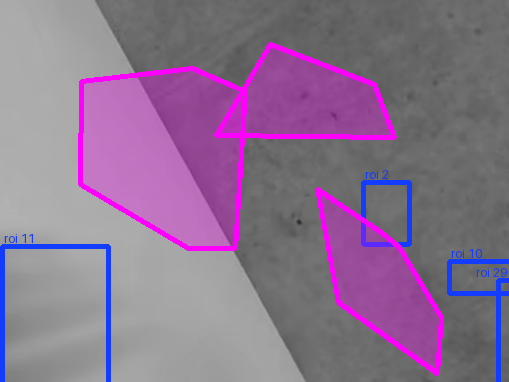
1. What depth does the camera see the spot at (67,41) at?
Roughly 56.9 cm
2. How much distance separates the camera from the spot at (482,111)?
Roughly 62.4 cm
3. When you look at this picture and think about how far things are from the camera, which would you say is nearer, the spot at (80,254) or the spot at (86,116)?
The spot at (80,254)
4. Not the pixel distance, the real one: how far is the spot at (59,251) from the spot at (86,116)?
Roughly 18.2 cm
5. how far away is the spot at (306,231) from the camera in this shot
Roughly 66.5 cm
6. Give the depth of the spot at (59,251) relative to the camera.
Roughly 35.7 cm
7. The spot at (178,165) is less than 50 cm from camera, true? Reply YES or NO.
NO
